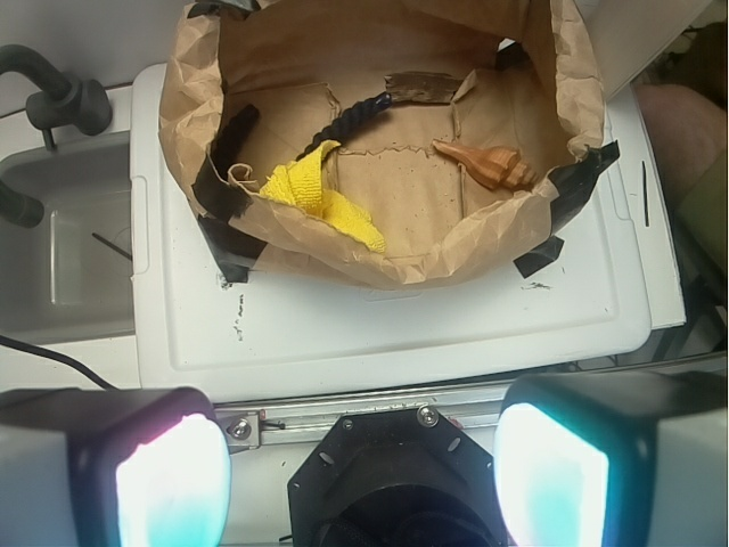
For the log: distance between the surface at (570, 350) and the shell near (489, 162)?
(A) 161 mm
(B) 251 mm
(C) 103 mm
(A) 161 mm
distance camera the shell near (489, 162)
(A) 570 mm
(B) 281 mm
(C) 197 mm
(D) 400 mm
(B) 281 mm
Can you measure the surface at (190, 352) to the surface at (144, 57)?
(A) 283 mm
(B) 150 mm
(A) 283 mm
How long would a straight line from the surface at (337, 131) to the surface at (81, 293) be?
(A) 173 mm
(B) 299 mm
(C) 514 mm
(B) 299 mm
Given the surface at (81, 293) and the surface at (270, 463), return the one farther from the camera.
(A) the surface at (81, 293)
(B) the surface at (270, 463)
(A) the surface at (81, 293)
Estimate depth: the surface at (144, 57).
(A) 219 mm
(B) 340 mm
(B) 340 mm
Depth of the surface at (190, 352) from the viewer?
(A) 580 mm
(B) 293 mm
(B) 293 mm
